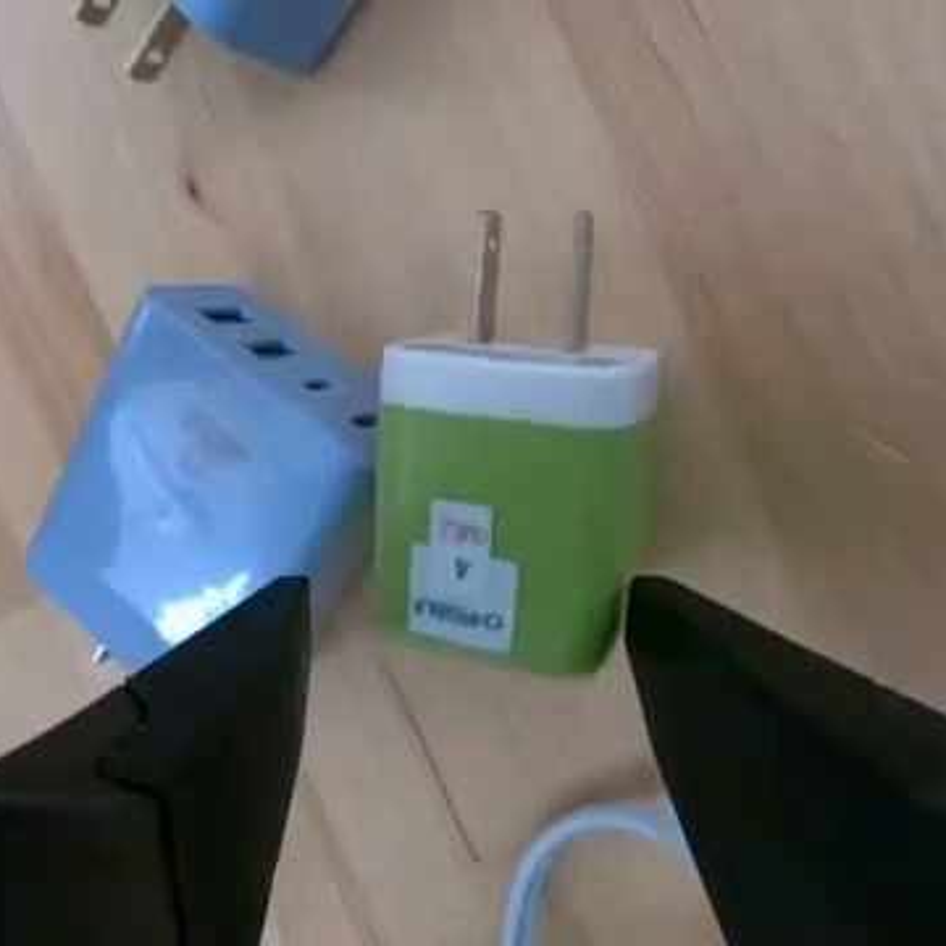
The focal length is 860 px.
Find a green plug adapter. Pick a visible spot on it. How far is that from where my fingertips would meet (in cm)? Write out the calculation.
Where the fingertips would meet: at (484, 613), depth ≈ 10.9 cm
Green plug adapter: at (513, 518), depth ≈ 9.5 cm
Ahead = object depth - fingertip depth = 9.5 - 10.9 = -1.4 cm
Right of the fingertips ≈ 0.2 cm
Down from the fingertips ≈ -1.3 cm
Distance = √(ahead² + right² + down²) = √((-1.4)² + 0.2² + (-1.3)²) = 1.9 cm
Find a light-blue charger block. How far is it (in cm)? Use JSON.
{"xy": [203, 497], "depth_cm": 12.1}
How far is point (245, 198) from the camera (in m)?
0.14
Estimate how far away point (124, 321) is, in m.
0.15
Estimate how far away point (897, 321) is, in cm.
10.5
